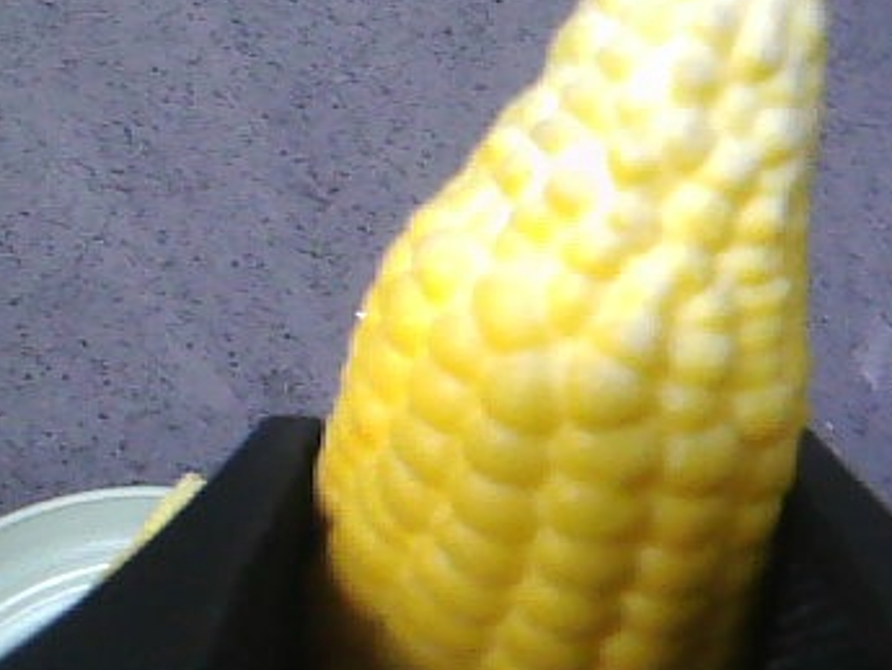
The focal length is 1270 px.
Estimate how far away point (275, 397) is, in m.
0.452
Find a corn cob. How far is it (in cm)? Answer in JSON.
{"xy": [564, 428], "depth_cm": 9.1}
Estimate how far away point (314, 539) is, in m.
0.102
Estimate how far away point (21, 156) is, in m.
0.503
